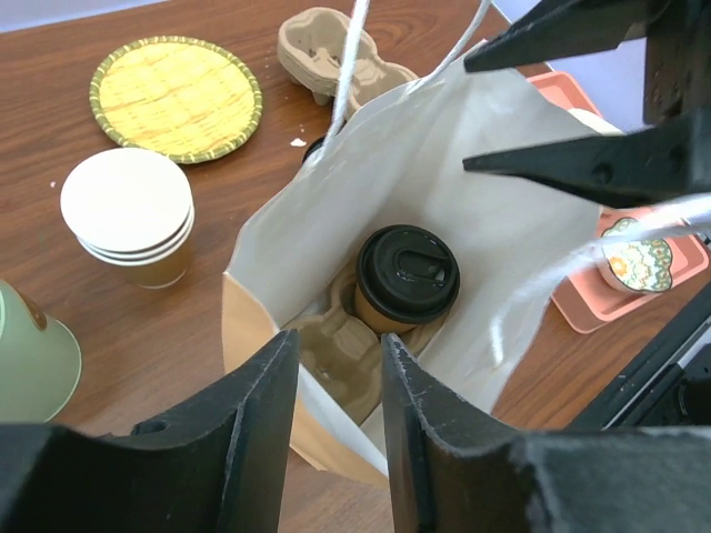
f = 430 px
From the wrist camera's view, which side of the lid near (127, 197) faces toward the gripper: right or left?
right
If I poke the lid on its right side, will it slide toward the centre of the photo?
no
